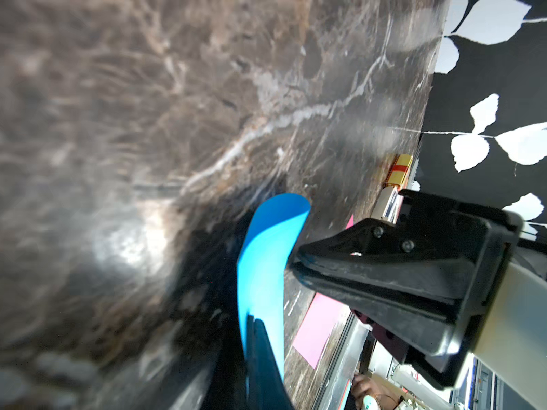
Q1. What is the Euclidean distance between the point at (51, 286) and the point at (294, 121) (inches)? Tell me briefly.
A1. A string stretched from the point at (51, 286) to the point at (294, 121) would measure 3.5 inches.

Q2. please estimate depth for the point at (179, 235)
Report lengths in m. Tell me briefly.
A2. Looking through the camera, the point at (179, 235) is about 0.061 meters away.

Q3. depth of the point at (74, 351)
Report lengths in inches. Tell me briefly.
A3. From the viewpoint of this photo, the point at (74, 351) is 1.8 inches away.

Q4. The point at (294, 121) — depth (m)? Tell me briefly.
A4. The point at (294, 121) has a depth from the camera of 0.096 meters.

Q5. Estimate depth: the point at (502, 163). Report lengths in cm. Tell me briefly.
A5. The distance between the lens and the point at (502, 163) is 62.3 centimeters.

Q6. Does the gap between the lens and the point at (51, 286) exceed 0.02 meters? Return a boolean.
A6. true

